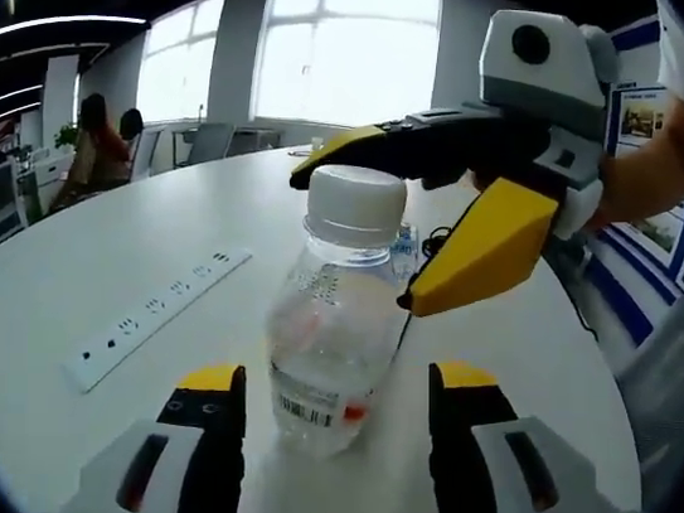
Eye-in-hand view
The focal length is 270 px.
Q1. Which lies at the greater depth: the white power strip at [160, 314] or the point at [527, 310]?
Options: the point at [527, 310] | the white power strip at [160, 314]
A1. the point at [527, 310]

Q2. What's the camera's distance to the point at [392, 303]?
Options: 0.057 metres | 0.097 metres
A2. 0.097 metres

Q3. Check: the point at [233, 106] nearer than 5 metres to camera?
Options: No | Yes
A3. Yes

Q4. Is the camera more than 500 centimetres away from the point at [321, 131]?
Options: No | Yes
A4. No

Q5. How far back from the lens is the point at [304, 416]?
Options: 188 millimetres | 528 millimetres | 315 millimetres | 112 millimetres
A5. 112 millimetres

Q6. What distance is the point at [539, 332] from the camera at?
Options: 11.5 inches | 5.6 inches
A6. 11.5 inches

